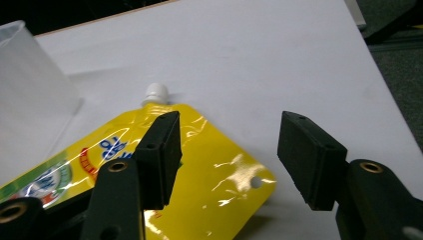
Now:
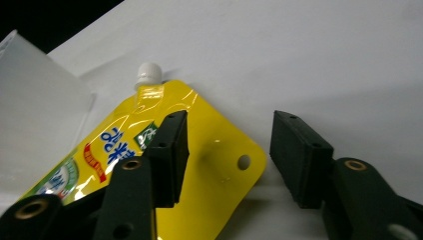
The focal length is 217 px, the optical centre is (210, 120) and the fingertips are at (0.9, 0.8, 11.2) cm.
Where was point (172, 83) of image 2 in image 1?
[180, 106]
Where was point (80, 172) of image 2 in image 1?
[73, 176]
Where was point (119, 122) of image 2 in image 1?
[120, 132]
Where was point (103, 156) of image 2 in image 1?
[100, 163]
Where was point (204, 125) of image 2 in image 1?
[214, 148]
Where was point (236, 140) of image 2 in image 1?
[247, 164]
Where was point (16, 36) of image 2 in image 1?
[23, 28]
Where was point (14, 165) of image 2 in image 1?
out of view
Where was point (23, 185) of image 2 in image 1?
out of view
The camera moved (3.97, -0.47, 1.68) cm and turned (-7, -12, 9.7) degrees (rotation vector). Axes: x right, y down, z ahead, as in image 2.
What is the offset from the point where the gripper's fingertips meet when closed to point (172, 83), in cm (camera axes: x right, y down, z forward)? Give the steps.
Same point in image 1: (180, 106)
Lens distortion: small
Without the rotation = (180, 106) rotated by (7, 12, -9.7) degrees = (221, 81)
Parallax in x = 221 - 172 = 49 px
Pixels from centre = 221 - 210 = 11 px
Depth = (focal length * move right - pixels from centre * move ahead) / parallax = (217 * 3.97 - 11 * 1.68) / 49 = (861.49 - 18.48) / 49 = 843.01 / 49 = 17.2 cm
Right of the camera = (x - centre x) * depth / focal length = (172 - 210) * 17.2 / 217 = -3.0 cm
Down from the camera = (y - centre y) * depth / focal length = (83 - 120) * 17.2 / 217 = -2.9 cm
From the fingertips = (right, down, depth) - fingertips = (-3.0, -2.9, 17.2) - (0.9, 0.8, 11.2) = (-3.9, -3.7, 6.0) cm
Between the fingers? no
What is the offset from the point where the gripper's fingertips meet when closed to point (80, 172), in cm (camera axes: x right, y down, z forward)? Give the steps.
Same point in image 1: (73, 176)
Lens distortion: small
Without the rotation = (73, 176) rotated by (7, 12, -9.7) degrees = (140, 161)
Parallax in x = 140 - 80 = 60 px
Pixels from centre = 140 - 210 = -70 px
Depth = (focal length * move right - pixels from centre * move ahead) / parallax = (217 * 3.97 - (-70) * 1.68) / 60 = (861.49 - (-117.6)) / 60 = 979.09 / 60 = 16.3 cm
Right of the camera = (x - centre x) * depth / focal length = (80 - 210) * 16.3 / 217 = -9.8 cm
Down from the camera = (y - centre y) * depth / focal length = (172 - 120) * 16.3 / 217 = 3.9 cm
From the fingertips = (right, down, depth) - fingertips = (-9.8, 3.9, 16.3) - (0.9, 0.8, 11.2) = (-10.7, 3.1, 5.1) cm
Between the fingers? no
